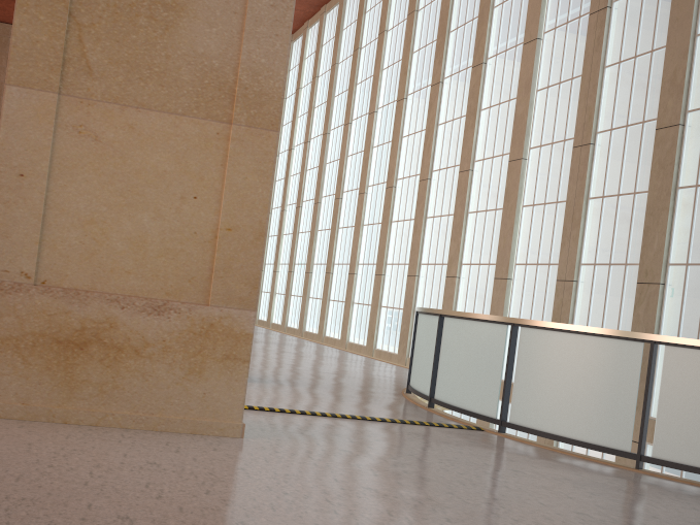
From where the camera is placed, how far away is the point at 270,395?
49.1 feet

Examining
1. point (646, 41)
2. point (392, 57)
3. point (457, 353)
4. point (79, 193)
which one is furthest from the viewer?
point (392, 57)

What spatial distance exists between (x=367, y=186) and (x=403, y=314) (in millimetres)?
7833

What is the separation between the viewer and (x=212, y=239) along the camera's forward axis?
10.2 m

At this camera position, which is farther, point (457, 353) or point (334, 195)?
point (334, 195)

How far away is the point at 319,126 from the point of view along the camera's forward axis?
4767 centimetres

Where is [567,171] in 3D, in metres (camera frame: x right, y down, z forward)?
(5.75, -2.40, 24.81)

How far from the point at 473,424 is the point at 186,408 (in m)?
5.89

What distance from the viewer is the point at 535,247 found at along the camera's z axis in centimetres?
2580

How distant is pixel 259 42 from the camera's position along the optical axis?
1037 centimetres

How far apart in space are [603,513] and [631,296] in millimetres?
13437

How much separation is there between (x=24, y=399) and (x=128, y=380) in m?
1.12

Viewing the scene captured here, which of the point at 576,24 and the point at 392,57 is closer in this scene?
the point at 576,24

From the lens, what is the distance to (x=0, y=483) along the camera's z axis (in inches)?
263

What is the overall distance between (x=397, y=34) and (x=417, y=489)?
3195 centimetres

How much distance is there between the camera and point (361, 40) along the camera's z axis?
140 feet

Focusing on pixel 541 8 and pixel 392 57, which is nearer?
pixel 541 8

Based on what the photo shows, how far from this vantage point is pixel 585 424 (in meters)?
12.6

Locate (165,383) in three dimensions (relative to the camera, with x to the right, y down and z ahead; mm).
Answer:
(-2054, 1343, 10008)

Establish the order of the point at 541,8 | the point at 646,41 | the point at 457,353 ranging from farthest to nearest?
1. the point at 541,8
2. the point at 646,41
3. the point at 457,353

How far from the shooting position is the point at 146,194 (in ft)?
32.7

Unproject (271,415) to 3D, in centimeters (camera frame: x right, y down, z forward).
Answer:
(-109, 212, 1257)

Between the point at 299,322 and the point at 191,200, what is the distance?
118 feet
